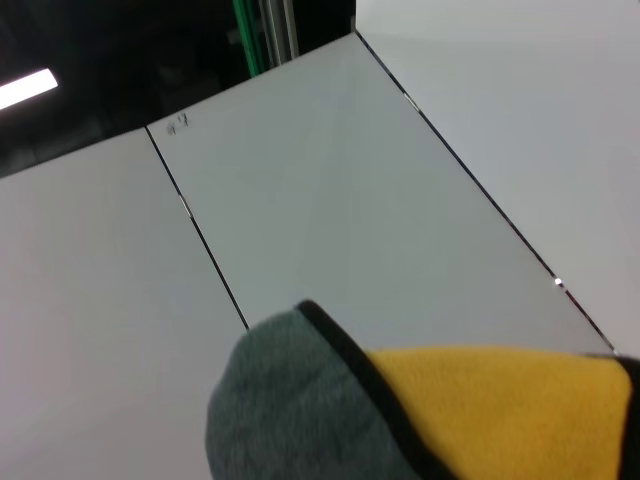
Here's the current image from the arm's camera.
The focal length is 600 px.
Question: Give me the range from the camera to the point at column 273, row 38. I need it in metres.
Answer: roughly 2.13 m

Question: Depth-wise, how much farther is the point at column 33, row 20 than the point at column 198, row 212, in metres?
Answer: roughly 1.23 m

Question: I need to know: is the point at column 585, row 67 nearer the camera than the point at column 156, row 311 is? Return a boolean.
Answer: true

Question: Is the point at column 99, row 118 less than 3 m away from where the picture was taken? Return a boolean.
Answer: true

